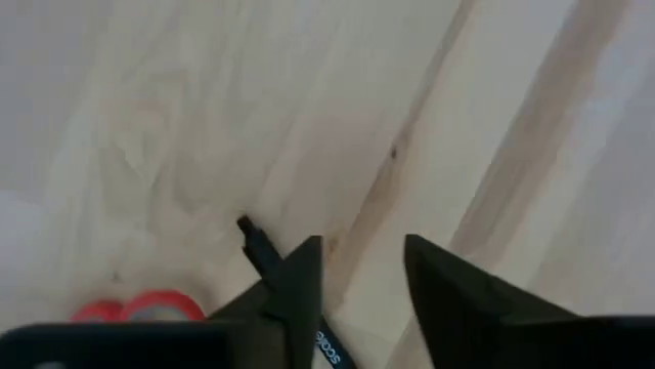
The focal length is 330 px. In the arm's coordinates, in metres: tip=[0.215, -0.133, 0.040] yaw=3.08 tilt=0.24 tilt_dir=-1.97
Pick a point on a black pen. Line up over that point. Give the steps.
Black pen: at (268, 255)
Spot straight below the gripper: (342, 214)
Error right in the picture: about -0.035 m
Error up in the picture: about -0.017 m
Picture right, in the arm's axes = (cos(yaw), sin(yaw)) = (cos(3.08), sin(3.08)) = (-0.998, 0.062)
Picture up, in the arm's axes = (-sin(yaw), cos(yaw)) = (-0.062, -0.998)
Move = error right * picture right + error up * picture up = -0.035 * (-0.998, 0.062) + (-0.017) * (-0.062, -0.998) = (0.036, 0.015) m
New position = tip + move = (0.215, -0.133) + (0.036, 0.015) = (0.251, -0.118) m
Length of the move = sqrt(0.036^2 + 0.015^2) = 0.039 m
Lined up before moving (within 0.02 m)? 0.039 >= 0.02, so no
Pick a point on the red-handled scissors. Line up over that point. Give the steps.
Red-handled scissors: at (138, 306)
Spot straight below the gripper: (342, 214)
Error right in the picture: about -0.095 m
Error up in the picture: about -0.040 m
Picture right, in the arm's axes = (cos(yaw), sin(yaw)) = (cos(3.08), sin(3.08)) = (-0.998, 0.062)
Picture up, in the arm's axes = (-sin(yaw), cos(yaw)) = (-0.062, -0.998)
Move = error right * picture right + error up * picture up = -0.095 * (-0.998, 0.062) + (-0.040) * (-0.062, -0.998) = (0.097, 0.034) m
New position = tip + move = (0.215, -0.133) + (0.097, 0.034) = (0.312, -0.099) m
Length of the move = sqrt(0.097^2 + 0.034^2) = 0.103 m
Lined up before moving (within 0.02 m)? 0.103 >= 0.02, so no
